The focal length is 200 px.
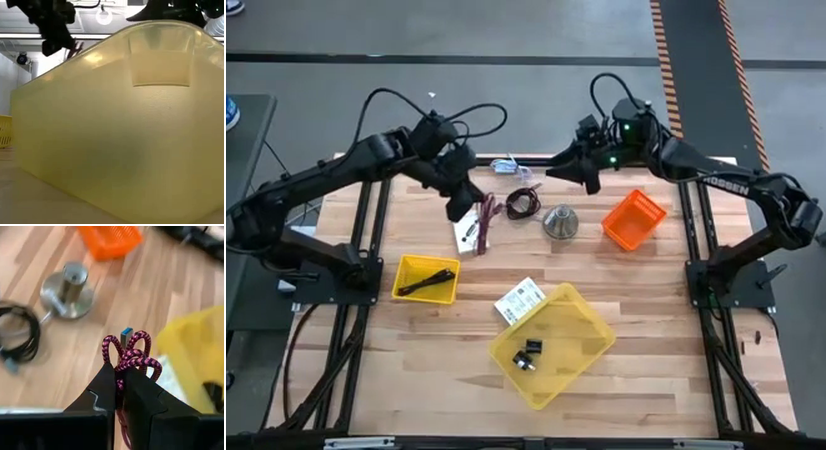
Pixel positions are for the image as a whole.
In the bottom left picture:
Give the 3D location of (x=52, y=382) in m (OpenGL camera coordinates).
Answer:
(-0.097, -0.073, -0.325)

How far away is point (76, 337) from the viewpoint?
368 mm

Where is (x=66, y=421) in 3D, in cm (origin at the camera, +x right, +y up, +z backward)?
(-0.8, -1.4, -3.4)

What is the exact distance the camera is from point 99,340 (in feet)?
1.26

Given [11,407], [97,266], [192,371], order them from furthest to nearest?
[97,266] > [192,371] > [11,407]

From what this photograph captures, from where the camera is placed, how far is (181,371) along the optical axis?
38.4 centimetres

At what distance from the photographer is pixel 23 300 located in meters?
0.35

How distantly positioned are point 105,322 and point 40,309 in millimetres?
128

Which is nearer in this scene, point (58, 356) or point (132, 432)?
point (132, 432)

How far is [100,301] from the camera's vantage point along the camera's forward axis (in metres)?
0.42

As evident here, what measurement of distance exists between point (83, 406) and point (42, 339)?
303 mm

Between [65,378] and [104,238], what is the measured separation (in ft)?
1.13

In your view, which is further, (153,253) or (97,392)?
(153,253)

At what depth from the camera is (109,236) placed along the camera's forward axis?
1.614ft

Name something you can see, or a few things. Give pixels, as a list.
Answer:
- blue plug (126, 333)

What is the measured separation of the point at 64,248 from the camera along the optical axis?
1.407 feet

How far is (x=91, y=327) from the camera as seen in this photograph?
0.39m

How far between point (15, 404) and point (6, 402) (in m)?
0.01
